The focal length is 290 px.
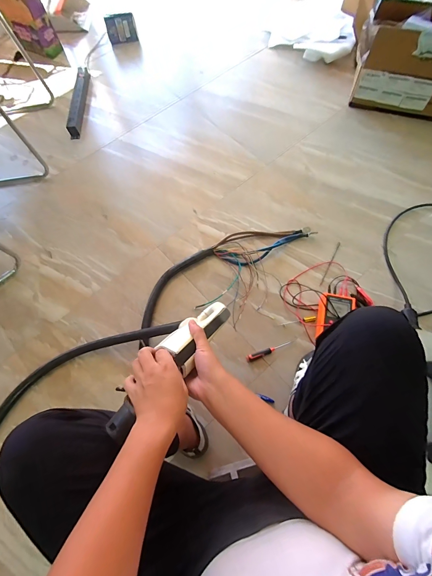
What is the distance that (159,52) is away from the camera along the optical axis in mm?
1715

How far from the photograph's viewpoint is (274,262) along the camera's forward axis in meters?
1.07

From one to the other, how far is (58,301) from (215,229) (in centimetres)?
64.5

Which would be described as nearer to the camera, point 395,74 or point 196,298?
point 196,298

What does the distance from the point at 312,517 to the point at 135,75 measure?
7.189 feet

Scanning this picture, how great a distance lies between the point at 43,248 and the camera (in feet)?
3.78

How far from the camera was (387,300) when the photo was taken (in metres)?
1.00

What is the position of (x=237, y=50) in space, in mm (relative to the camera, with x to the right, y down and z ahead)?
(125, -1400, 1697)

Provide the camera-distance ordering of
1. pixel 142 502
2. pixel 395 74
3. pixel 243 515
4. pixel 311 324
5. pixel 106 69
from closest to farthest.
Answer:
pixel 142 502 → pixel 243 515 → pixel 311 324 → pixel 395 74 → pixel 106 69

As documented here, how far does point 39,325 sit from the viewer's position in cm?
102.3

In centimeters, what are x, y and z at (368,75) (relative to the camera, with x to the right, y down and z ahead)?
(68.0, -94.9, 128.9)

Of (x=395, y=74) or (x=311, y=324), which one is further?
(x=395, y=74)

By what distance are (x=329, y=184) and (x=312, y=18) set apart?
123.4cm

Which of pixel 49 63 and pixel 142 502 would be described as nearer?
pixel 142 502

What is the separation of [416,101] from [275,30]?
3.144 ft

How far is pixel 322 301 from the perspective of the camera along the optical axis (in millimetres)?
961

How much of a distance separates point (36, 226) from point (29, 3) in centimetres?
134.8

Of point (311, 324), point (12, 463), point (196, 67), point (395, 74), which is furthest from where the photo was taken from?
point (196, 67)

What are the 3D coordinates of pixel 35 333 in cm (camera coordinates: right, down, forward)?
(-63.3, 16.1, 101.1)

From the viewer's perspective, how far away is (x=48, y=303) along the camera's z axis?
1055 millimetres

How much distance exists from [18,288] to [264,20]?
6.628 ft

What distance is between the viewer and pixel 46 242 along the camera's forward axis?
3.833 feet

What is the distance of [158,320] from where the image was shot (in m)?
1.00
